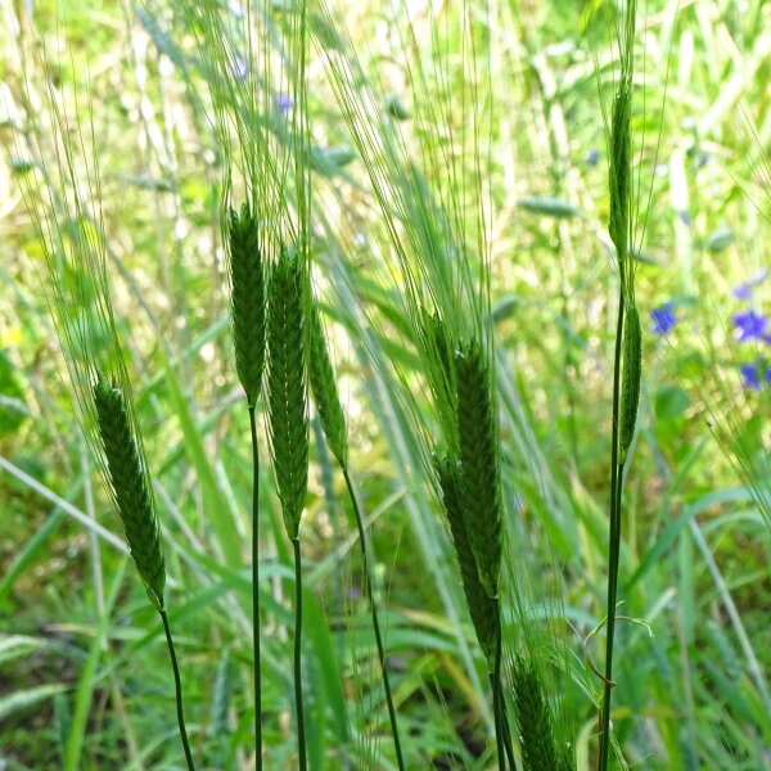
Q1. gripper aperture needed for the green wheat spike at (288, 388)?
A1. 0.9cm.

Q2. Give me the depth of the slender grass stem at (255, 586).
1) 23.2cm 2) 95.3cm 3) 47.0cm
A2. 3) 47.0cm

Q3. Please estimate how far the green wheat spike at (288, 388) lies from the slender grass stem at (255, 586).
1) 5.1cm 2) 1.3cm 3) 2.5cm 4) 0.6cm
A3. 1) 5.1cm

